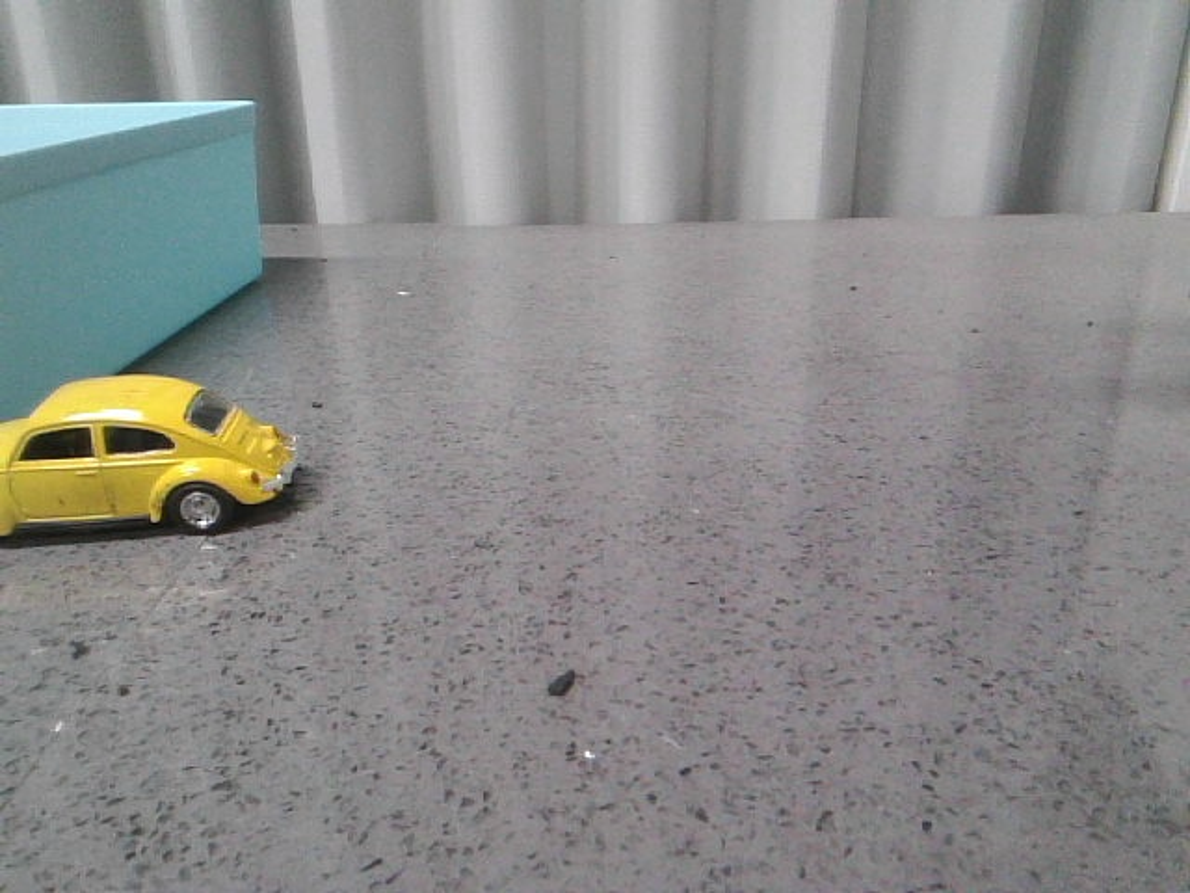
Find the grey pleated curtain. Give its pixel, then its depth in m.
(369, 110), 0.718 m
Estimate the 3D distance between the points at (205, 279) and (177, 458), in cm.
25.1
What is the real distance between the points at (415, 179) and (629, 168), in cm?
19.4
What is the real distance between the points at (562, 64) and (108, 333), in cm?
47.3
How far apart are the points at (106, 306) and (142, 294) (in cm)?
2.7
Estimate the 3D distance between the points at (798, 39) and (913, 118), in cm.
12.6
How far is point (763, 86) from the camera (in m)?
0.713
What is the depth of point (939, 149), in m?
0.722
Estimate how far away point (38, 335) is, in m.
0.343
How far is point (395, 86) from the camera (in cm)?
73.7
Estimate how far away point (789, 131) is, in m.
0.698
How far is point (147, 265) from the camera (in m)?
0.426
